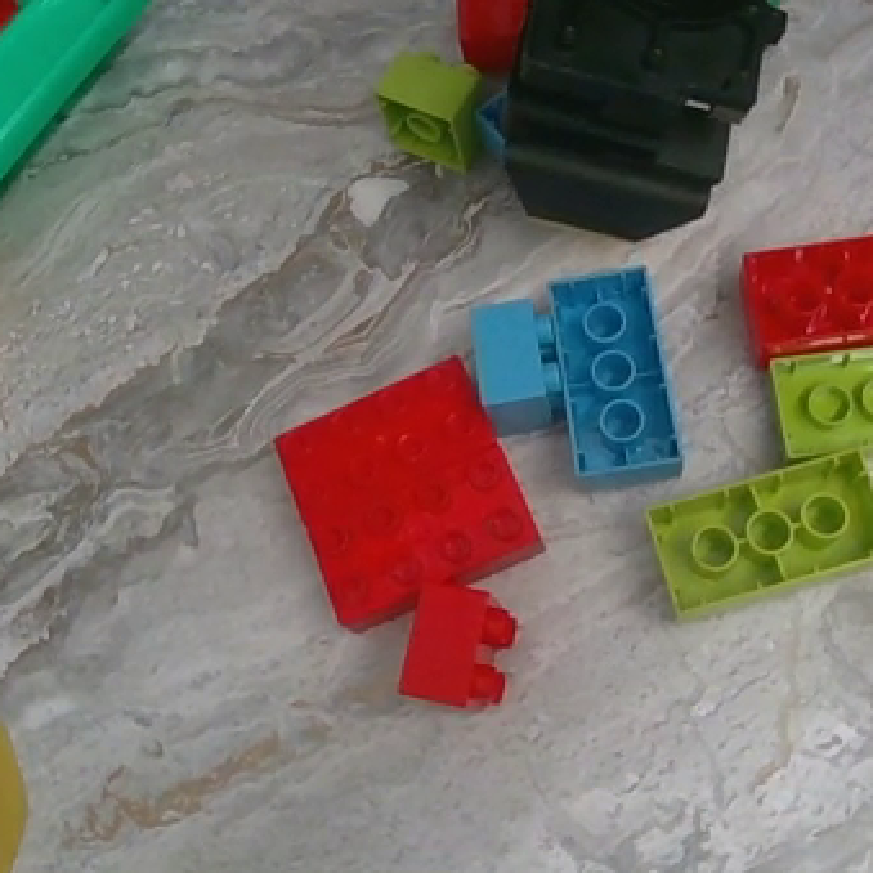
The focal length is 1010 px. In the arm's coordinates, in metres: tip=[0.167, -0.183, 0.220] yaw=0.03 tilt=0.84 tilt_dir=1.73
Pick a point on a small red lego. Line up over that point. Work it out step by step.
Small red lego: pixel (454, 642)
Where the gripper would land: (626, 796)
Gap right in the picture ≈ -0.044 m
Gap up in the picture ≈ 0.039 m
Picture right, in the arm's axes = (cos(yaw), sin(yaw)) = (cos(0.03), sin(0.03)) = (1.000, 0.030)
Picture up, in the arm's axes = (-sin(yaw), cos(yaw)) = (-0.030, 1.000)
Move = gap right * picture right + gap up * picture up = -0.044 * (1.000, 0.030) + 0.039 * (-0.030, 1.000) = (-0.045, 0.038) m
Goal = tip + move = (0.167, -0.183) + (-0.045, 0.038) = (0.122, -0.145) m
Length of the move = sqrt((-0.045)^2 + 0.038^2) = 0.059 m
Lined up to begin with (within 0.02 m)? 0.059 >= 0.02, so no
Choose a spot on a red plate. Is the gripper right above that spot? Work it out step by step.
Red plate: pixel (408, 488)
Where the gripper would land: (626, 796)
Gap right in the picture ≈ -0.060 m
Gap up in the picture ≈ 0.086 m
Picture right, in the arm's axes = (cos(yaw), sin(yaw)) = (cos(0.03), sin(0.03)) = (1.000, 0.030)
Picture up, in the arm's axes = (-sin(yaw), cos(yaw)) = (-0.030, 1.000)
Move = gap right * picture right + gap up * picture up = -0.060 * (1.000, 0.030) + 0.086 * (-0.030, 1.000) = (-0.063, 0.084) m
Goal = tip + move = (0.167, -0.183) + (-0.063, 0.084) = (0.104, -0.099) m
Length of the move = sqrt((-0.063)^2 + 0.084^2) = 0.105 m
Lined up (within 0.02 m)? 0.105 >= 0.02, so no
